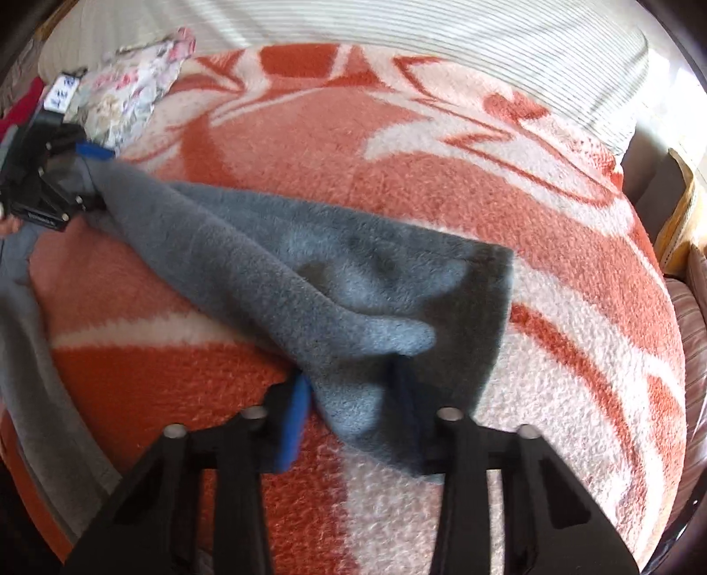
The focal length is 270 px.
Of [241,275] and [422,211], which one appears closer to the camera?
[241,275]

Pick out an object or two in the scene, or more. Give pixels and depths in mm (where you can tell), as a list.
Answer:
- striped sheet [442,40]
- blanket [397,155]: 192 mm
- striped cushion [689,319]

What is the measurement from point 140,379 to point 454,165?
0.869 ft

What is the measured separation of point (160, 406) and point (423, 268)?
15.5cm

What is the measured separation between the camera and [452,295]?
0.12 metres

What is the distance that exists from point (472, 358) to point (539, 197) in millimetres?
170

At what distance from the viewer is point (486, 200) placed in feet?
0.56

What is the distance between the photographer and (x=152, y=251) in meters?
0.13

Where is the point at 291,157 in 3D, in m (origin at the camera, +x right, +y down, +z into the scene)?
(-0.046, -0.103, 0.188)

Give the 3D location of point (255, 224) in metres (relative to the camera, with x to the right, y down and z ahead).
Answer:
(-0.056, -0.039, 0.148)

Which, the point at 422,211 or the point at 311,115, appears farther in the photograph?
the point at 311,115

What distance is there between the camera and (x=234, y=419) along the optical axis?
73 millimetres

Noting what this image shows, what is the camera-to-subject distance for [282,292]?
0.11 meters

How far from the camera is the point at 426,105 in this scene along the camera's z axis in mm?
252

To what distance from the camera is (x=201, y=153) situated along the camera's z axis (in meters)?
0.20

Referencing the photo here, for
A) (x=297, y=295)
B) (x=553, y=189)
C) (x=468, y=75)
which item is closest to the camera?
(x=297, y=295)

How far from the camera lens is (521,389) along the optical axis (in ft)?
0.38

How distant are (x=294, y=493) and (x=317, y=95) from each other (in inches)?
14.18
